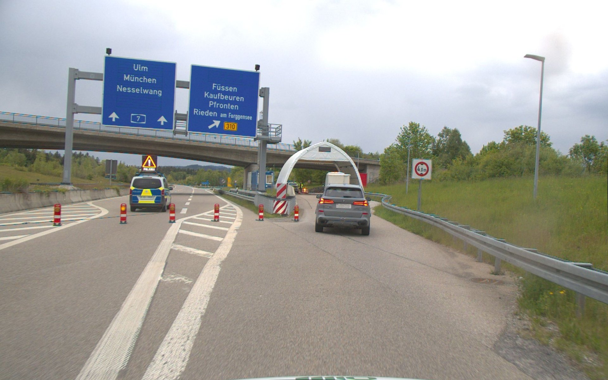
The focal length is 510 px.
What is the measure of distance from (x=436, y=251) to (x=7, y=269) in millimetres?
10255

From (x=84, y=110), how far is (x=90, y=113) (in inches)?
17.9

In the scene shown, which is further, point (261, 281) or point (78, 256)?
point (78, 256)

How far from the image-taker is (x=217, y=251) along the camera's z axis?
39.3ft

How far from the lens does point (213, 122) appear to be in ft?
131

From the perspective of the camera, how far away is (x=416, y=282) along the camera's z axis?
8.64m

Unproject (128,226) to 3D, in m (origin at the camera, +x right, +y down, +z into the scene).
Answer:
(-6.72, 1.42, 19.00)

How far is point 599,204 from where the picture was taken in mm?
18486

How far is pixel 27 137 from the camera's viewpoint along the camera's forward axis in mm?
65111

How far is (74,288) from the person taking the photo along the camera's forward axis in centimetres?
748

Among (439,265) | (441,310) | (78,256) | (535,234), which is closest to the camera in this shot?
(441,310)

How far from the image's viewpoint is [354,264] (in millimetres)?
10617

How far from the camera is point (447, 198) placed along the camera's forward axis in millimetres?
29842

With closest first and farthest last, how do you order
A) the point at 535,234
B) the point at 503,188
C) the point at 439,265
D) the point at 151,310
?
the point at 151,310
the point at 439,265
the point at 535,234
the point at 503,188

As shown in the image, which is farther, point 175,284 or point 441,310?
point 175,284

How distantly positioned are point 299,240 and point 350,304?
8197mm

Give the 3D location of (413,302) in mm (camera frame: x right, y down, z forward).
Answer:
(1446, 1530, 7102)

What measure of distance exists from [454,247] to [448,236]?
6.88ft

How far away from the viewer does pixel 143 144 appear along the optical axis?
7333cm

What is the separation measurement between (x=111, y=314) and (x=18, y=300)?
156 centimetres

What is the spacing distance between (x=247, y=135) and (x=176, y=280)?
32724 mm

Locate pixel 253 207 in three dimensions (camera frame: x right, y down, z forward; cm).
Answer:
(-368, 130, 3383)
